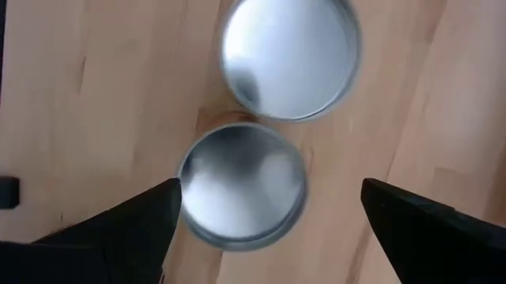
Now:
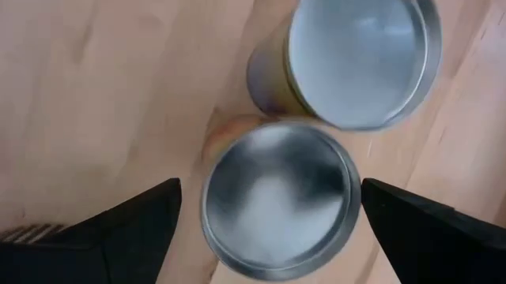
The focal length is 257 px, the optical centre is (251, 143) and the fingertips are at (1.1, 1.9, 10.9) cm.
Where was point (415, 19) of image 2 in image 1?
[336, 4]
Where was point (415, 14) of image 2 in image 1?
[336, 3]
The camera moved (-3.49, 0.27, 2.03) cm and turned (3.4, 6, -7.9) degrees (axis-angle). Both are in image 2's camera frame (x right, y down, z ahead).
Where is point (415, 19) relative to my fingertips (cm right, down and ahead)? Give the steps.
Match in image 1: (336, 4)
Lens distortion: small
Without the rotation = (336, 4) rotated by (-3.4, -6, 7.9) degrees = (321, 37)
Disparity in x = 321 - 415 = -94 px
Pixels from centre = 321 - 251 = 70 px
Depth = (focal length * move right - pixels from centre * move ahead) / disparity = (257 * (-3.49) - 70 * 2.03) / (-94) = (-896.93 - 142.1) / (-94) = -1039.03 / (-94) = 11.1 cm
Right of the camera: about 7.2 cm
Down from the camera: about -5.5 cm
From the fingertips = (right, down, depth) - fingertips = (7.2, -5.5, 11.1) - (1.1, 1.9, 10.9) = (6.1, -7.4, 0.2) cm
Between the fingers? no
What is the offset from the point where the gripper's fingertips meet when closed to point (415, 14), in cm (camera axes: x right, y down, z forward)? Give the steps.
Match in image 1: (336, 3)
Lens distortion: small
Without the rotation = (336, 3) rotated by (-3.4, -6, 7.9) degrees = (321, 36)
Disparity in x = 321 - 415 = -94 px
Pixels from centre = 321 - 251 = 70 px
Depth = (focal length * move right - pixels from centre * move ahead) / disparity = (257 * (-3.49) - 70 * 2.03) / (-94) = (-896.93 - 142.1) / (-94) = -1039.03 / (-94) = 11.1 cm
Right of the camera: about 7.2 cm
Down from the camera: about -5.7 cm
From the fingertips = (right, down, depth) - fingertips = (7.2, -5.7, 11.1) - (1.1, 1.9, 10.9) = (6.1, -7.6, 0.2) cm
Between the fingers? no
